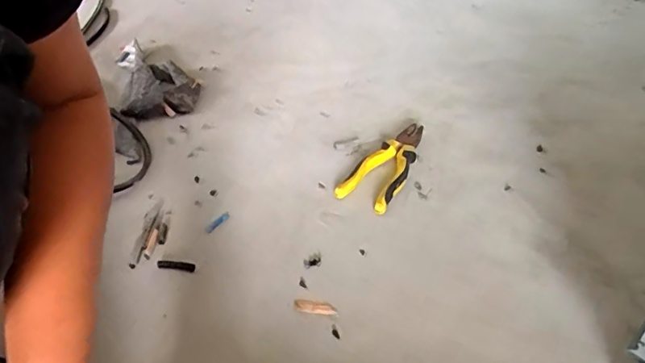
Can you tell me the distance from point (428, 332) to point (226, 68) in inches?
22.93

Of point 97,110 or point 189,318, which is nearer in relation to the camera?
point 97,110

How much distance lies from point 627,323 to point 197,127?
23.20 inches

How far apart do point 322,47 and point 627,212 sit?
605mm

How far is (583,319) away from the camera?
0.505 meters

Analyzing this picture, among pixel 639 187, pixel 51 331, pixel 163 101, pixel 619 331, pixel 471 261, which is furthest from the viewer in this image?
pixel 163 101

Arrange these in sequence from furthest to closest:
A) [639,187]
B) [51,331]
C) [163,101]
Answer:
[163,101], [639,187], [51,331]

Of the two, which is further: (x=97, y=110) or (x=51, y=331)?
(x=97, y=110)

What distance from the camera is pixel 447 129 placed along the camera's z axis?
0.786 meters

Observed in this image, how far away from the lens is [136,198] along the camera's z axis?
0.633 metres

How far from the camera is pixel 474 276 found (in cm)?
55.4

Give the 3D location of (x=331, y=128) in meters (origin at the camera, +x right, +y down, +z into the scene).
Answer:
(0.014, -0.079, 0.753)

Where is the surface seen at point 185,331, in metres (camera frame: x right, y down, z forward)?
(-0.134, 0.146, 0.492)

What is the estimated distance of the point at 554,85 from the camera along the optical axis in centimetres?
89.7

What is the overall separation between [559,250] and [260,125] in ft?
1.423

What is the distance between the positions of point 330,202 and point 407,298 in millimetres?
169

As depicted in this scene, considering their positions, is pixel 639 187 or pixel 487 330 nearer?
pixel 487 330

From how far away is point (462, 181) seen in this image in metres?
0.672

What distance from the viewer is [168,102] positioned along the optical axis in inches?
30.11

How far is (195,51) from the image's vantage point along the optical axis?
0.927m

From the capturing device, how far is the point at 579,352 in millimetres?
476

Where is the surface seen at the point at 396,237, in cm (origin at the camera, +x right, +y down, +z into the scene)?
(8.7, 6.6, 59.8)

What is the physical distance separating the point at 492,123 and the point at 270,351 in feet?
1.673
